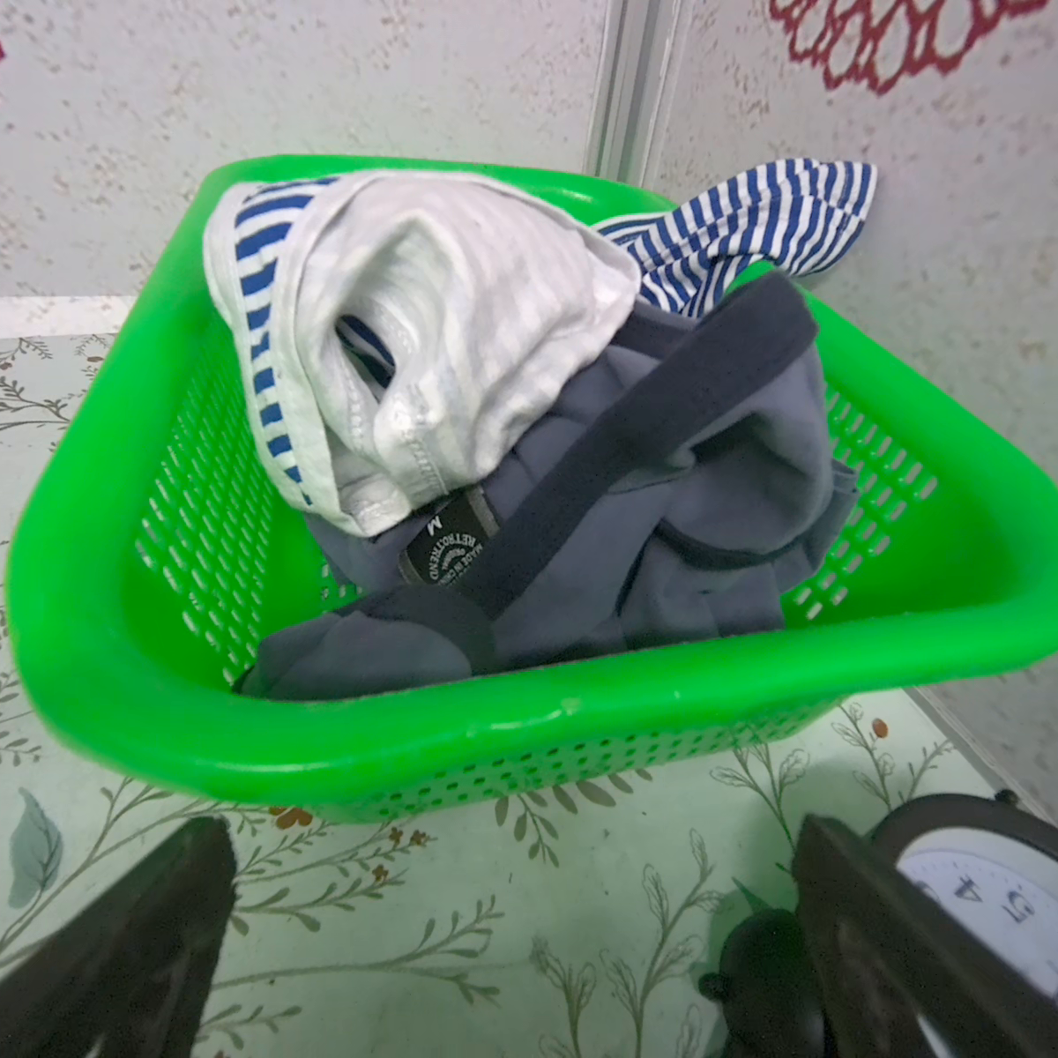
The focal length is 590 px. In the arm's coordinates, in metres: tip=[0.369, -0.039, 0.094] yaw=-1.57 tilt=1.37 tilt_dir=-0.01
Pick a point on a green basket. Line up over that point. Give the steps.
Green basket: pixel (501, 732)
Where the gripper would land: (488, 1016)
Offset right in the picture ≈ -0.002 m
Offset up in the picture ≈ 0.016 m
Picture right, in the arm's axes = (cos(yaw), sin(yaw)) = (cos(-1.57), sin(-1.57)) = (0.001, -1.000)
Picture up, in the arm's axes = (-sin(yaw), cos(yaw)) = (1.000, 0.001)
Move = offset right × picture right + offset up × picture up = -0.002 × (0.001, -1.000) + 0.016 × (1.000, 0.001) = (0.016, 0.002) m
Goal = tip + move = (0.369, -0.039) + (0.016, 0.002) = (0.385, -0.037) m
Distance to move = √(0.016² + 0.002²) = 0.016 m
Lined up already (within 0.02 m)? 0.016 < 0.02, so yes
